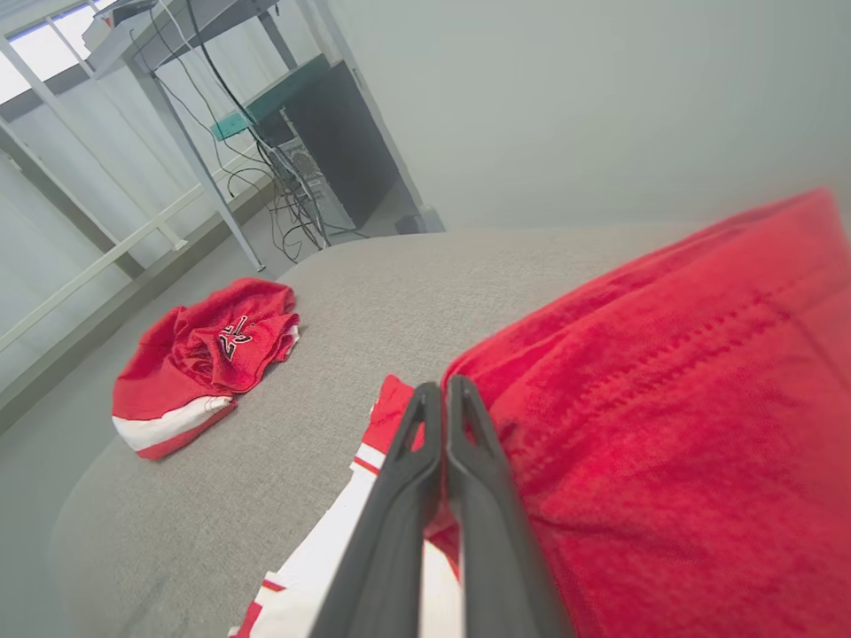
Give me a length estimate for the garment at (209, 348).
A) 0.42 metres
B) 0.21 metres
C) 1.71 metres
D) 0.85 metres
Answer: B)
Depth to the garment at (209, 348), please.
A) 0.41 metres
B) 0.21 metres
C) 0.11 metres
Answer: A)
